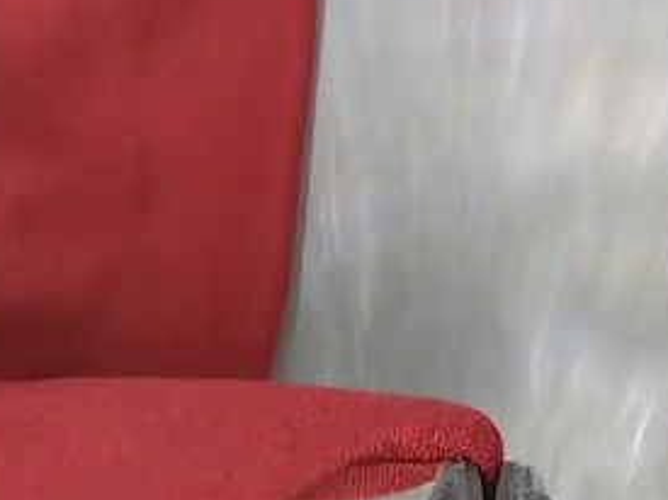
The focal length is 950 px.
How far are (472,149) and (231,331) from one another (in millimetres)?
114

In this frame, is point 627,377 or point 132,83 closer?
point 627,377

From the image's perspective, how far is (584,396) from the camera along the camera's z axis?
342 millimetres

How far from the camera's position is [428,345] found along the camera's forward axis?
1.169 feet

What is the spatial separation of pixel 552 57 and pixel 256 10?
115mm

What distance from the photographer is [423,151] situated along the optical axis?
14.71 inches

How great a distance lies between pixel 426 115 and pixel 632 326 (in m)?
0.114

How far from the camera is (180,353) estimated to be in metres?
0.351

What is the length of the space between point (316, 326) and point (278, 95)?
8.9cm

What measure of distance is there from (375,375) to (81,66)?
15.5cm

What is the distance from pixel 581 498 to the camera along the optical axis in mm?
333

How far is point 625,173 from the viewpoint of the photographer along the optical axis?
35.8 centimetres

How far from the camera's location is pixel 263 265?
14.37 inches

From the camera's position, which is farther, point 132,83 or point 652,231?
point 132,83

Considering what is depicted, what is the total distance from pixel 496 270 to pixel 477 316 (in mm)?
19

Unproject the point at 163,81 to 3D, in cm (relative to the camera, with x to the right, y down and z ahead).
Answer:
(-6.1, -6.1, 37.6)

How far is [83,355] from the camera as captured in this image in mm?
352

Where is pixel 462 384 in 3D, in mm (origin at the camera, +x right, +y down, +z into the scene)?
(48, 50, 351)

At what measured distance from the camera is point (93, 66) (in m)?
0.376

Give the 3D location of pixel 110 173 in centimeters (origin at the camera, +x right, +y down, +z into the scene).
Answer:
(-7.9, -2.7, 36.7)
